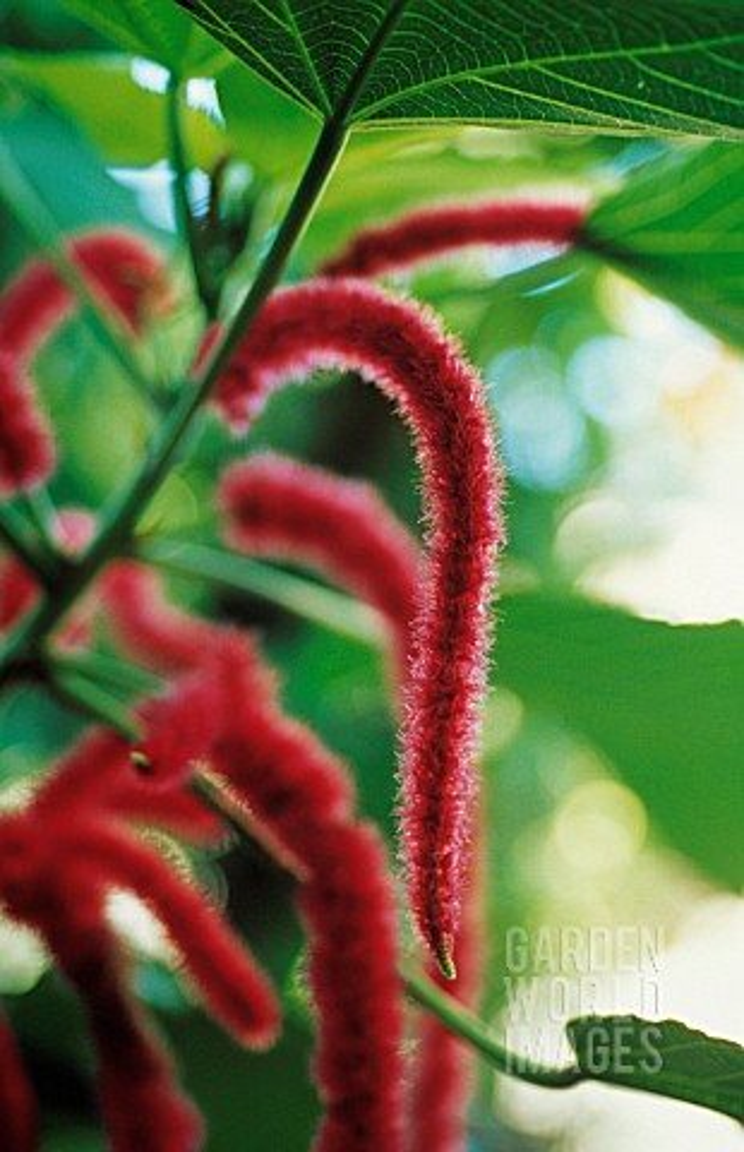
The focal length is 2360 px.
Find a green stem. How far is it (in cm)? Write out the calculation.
Position in the image: (267, 586)
Opposite edges: (142, 543), (382, 630)
Size in pixels = sqrt((382 - 142)^2 + (630 - 543)^2) = 255 px
True size ≈ 7.8 cm
Distance = focal length * true size / size in pixels = 2360 * 7.8 / 255 = 72.2 cm
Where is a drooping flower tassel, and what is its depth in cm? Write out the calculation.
Position in the image: (452, 546)
Opposite edges: (356, 282), (452, 973)
Size in pixels = sqrt((452 - 356)^2 + (973 - 282)^2) = 698 px
True size ≈ 13.8 cm
Distance = focal length * true size / size in pixels = 2360 * 13.8 / 698 = 46.7 cm
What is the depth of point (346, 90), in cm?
52.5
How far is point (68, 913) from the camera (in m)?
0.584
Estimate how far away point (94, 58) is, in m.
0.751
